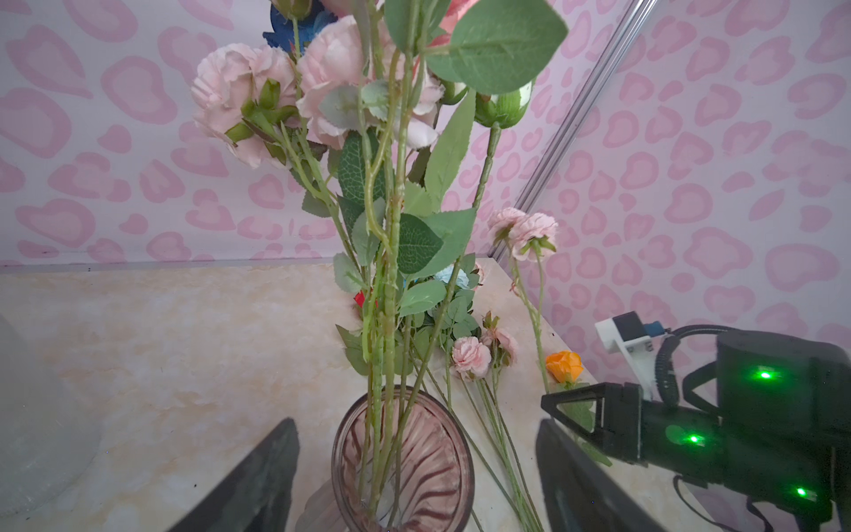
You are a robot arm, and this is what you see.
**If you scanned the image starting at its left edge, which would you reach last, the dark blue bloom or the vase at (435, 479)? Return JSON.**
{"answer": "the vase"}

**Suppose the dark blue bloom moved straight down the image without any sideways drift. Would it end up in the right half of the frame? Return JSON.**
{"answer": "no"}

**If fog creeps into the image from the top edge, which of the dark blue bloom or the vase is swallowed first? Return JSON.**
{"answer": "the dark blue bloom"}

